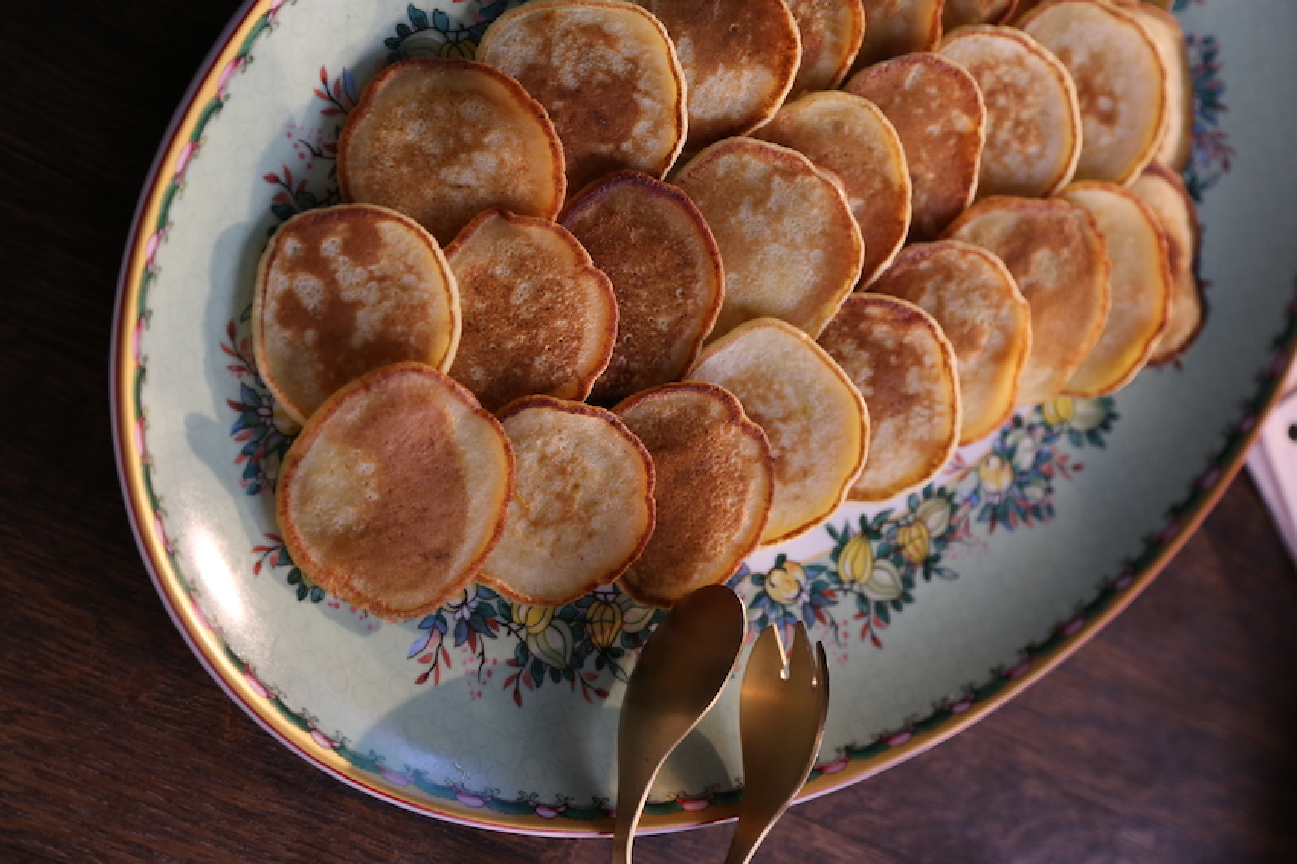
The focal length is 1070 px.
(1) Planning a pinch grasp on the small round pancake near 394,492: how wide is it? I need it in inches. Format: JSON
Solution: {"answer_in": 2.9}
(2) I want to know how far the small round pancake near 394,492 is from the camera. I need it in inches. Format: JSON
Solution: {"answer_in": 12.8}
